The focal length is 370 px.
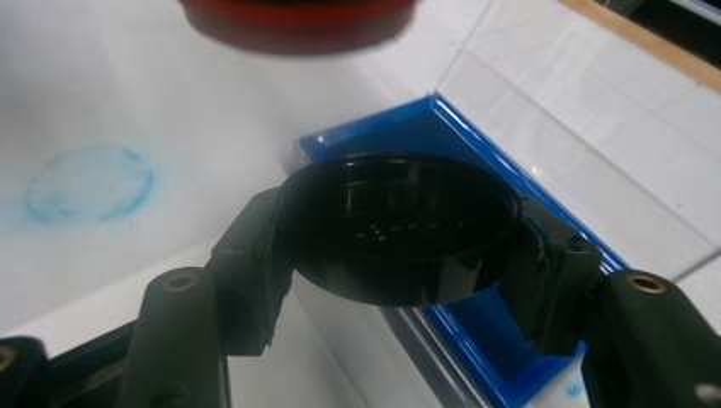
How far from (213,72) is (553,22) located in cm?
28.0

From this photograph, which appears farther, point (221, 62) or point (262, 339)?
point (221, 62)

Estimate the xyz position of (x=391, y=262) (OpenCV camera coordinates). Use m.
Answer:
(0.006, 0.011, 0.068)

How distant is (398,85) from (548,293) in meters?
0.182

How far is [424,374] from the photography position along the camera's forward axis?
130 millimetres

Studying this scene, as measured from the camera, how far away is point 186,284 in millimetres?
68

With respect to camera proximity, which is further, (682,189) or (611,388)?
(682,189)

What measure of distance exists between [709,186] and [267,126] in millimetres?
250

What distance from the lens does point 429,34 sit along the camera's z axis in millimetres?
272

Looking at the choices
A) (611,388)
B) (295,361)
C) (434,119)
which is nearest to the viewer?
(611,388)

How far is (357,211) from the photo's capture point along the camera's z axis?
91mm

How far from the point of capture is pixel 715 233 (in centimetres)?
18.7

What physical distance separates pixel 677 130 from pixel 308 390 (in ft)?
0.904

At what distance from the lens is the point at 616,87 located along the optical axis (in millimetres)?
262

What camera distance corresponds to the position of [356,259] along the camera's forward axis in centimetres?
6.9

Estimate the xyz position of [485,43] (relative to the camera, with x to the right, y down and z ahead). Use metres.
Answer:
(0.095, -0.122, 0.276)

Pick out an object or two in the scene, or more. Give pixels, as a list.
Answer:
- glossy black cap (400,225)

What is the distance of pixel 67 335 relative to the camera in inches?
4.84
